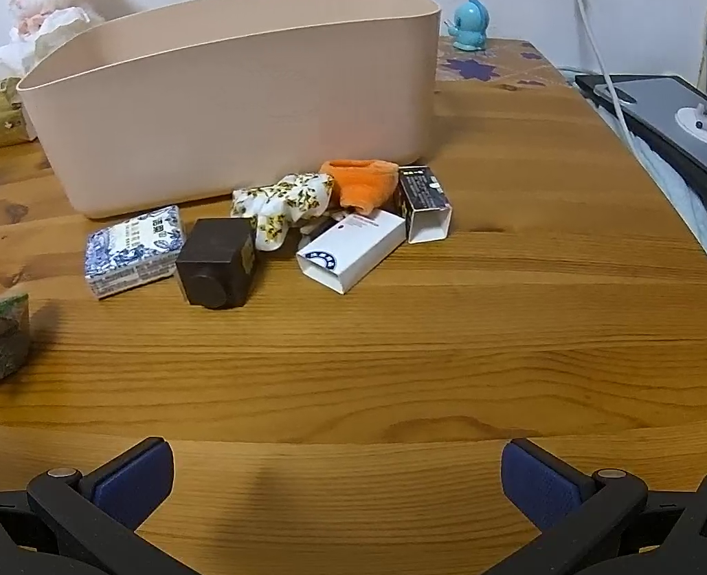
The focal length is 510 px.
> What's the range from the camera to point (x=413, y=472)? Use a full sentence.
The picture puts point (x=413, y=472) at a depth of 199mm.
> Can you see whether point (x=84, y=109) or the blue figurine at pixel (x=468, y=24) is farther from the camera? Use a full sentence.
In terms of distance to the camera, between point (x=84, y=109) and the blue figurine at pixel (x=468, y=24) the larger belongs to the blue figurine at pixel (x=468, y=24).
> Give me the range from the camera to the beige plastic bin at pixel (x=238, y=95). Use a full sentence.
The beige plastic bin at pixel (x=238, y=95) is at a depth of 296mm.
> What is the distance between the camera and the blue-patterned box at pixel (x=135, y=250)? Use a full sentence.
The picture puts the blue-patterned box at pixel (x=135, y=250) at a depth of 285mm.
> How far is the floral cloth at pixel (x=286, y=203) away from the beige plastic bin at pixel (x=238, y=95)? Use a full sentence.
The vector from the floral cloth at pixel (x=286, y=203) to the beige plastic bin at pixel (x=238, y=95) has a length of 81mm.
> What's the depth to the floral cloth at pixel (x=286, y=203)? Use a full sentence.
The floral cloth at pixel (x=286, y=203) has a depth from the camera of 280mm.
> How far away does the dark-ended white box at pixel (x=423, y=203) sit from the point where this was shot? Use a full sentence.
As far as I can tell, the dark-ended white box at pixel (x=423, y=203) is 298mm from the camera.
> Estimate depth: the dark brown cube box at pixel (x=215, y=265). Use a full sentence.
The distance between the camera and the dark brown cube box at pixel (x=215, y=265) comes out to 257mm.
